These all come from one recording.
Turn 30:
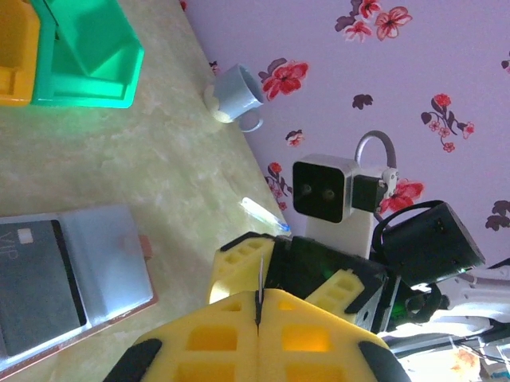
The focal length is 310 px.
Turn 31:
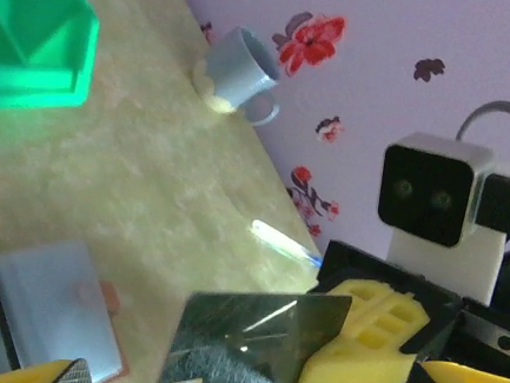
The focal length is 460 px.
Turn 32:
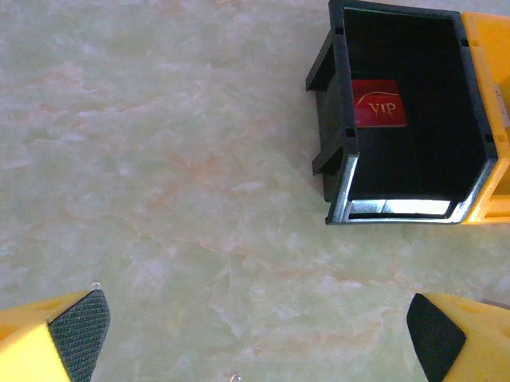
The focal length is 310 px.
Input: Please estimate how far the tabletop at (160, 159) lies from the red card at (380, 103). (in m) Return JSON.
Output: {"result_m": 0.225}
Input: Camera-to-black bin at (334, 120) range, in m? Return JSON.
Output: {"result_m": 0.248}
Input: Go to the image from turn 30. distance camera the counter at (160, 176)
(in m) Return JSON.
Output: {"result_m": 0.405}
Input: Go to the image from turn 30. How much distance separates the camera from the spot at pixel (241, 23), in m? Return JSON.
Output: {"result_m": 0.731}
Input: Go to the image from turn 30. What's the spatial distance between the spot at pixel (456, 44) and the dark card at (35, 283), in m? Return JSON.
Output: {"result_m": 0.747}
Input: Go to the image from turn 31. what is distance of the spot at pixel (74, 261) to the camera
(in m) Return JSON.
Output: {"result_m": 0.315}
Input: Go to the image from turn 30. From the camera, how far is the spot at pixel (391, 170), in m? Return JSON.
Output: {"result_m": 0.214}
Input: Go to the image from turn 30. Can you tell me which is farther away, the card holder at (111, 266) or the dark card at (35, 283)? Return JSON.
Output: {"result": "card holder"}
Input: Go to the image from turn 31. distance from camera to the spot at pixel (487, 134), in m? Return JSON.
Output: {"result_m": 0.653}
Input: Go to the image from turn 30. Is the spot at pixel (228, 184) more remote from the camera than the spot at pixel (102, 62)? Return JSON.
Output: {"result": true}
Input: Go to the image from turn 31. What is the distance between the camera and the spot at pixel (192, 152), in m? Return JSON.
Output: {"result_m": 0.550}
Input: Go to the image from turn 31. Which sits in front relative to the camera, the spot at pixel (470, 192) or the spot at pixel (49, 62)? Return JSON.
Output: {"result": "spot at pixel (470, 192)"}
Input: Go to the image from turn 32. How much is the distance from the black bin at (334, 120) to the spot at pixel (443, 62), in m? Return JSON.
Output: {"result_m": 0.119}
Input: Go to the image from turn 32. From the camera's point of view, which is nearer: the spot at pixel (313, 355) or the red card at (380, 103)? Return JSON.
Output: {"result": "spot at pixel (313, 355)"}
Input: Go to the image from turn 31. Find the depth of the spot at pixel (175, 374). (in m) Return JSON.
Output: {"result_m": 0.106}
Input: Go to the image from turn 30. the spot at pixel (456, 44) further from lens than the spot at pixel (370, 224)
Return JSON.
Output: {"result": true}
